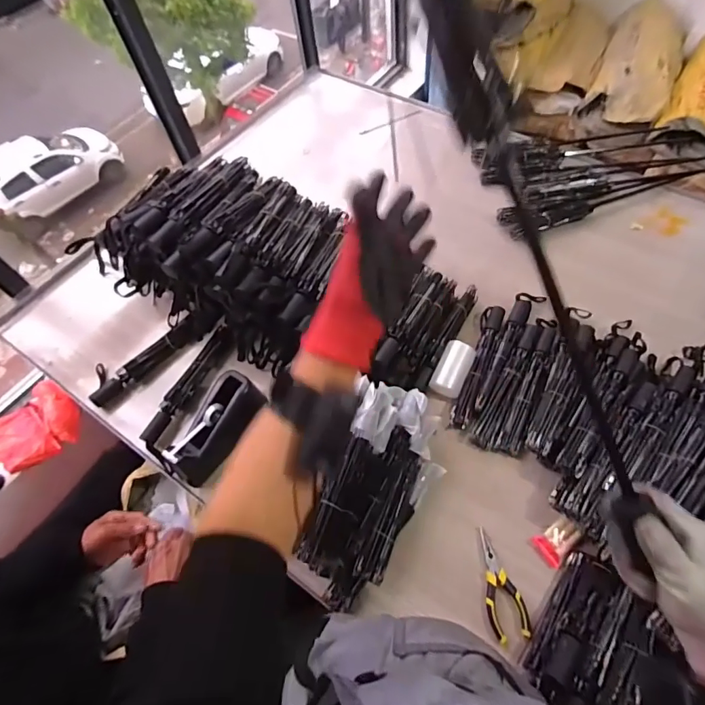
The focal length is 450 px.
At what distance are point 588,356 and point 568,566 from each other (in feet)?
1.261

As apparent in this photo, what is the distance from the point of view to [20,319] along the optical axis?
1.091 metres

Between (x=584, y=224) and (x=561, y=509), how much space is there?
2.241 feet

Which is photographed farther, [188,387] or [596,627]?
[188,387]

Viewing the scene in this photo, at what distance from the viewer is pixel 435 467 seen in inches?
31.58

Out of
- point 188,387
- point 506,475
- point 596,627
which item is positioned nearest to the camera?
point 596,627

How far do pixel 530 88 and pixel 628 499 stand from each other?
7.012ft

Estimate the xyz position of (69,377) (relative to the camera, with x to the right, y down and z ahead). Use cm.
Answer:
(-63.5, 5.5, 106.2)

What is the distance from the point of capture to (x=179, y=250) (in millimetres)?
802

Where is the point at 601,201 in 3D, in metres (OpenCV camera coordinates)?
(0.614, -0.373, 1.072)

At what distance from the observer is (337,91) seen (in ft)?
5.000

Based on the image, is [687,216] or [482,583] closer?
[482,583]

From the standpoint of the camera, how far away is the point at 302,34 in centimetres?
160.4

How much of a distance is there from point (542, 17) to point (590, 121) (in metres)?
0.531

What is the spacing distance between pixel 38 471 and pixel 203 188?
99.2 cm

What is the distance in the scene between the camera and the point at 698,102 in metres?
1.686

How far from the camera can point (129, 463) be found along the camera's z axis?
92.2cm

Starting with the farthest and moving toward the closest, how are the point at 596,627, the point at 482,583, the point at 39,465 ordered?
the point at 39,465, the point at 482,583, the point at 596,627

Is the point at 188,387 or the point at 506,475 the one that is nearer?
the point at 506,475

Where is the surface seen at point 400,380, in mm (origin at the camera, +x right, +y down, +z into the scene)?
(95, 54, 881)

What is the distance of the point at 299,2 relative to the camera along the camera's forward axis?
1520 mm

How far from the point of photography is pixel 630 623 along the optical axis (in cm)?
62.9

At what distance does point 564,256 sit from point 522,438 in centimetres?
47.4
